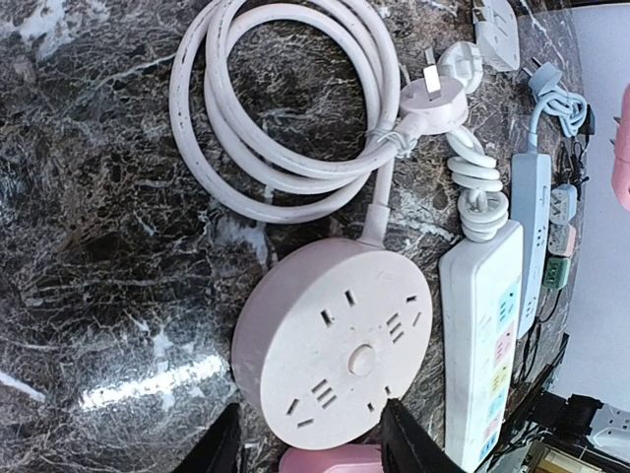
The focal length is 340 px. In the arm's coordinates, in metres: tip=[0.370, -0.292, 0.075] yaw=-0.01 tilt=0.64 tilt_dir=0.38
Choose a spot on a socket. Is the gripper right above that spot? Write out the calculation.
Socket: at (333, 330)
Spot straight below the gripper: (268, 374)
Offset right in the picture: about 0.029 m
Offset up in the picture: about 0.010 m
Picture right, in the arm's axes = (cos(yaw), sin(yaw)) = (cos(-0.01), sin(-0.01)) = (1.000, -0.010)
Picture up, in the arm's axes = (-sin(yaw), cos(yaw)) = (0.010, 1.000)
Move = offset right * picture right + offset up * picture up = 0.029 * (1.000, -0.010) + 0.010 * (0.010, 1.000) = (0.029, 0.010) m
Target = tip + move = (0.370, -0.292) + (0.029, 0.010) = (0.399, -0.282) m
Distance to move = sqrt(0.029^2 + 0.010^2) = 0.031 m
Lined up (within 0.02 m)? 0.031 >= 0.02, so no
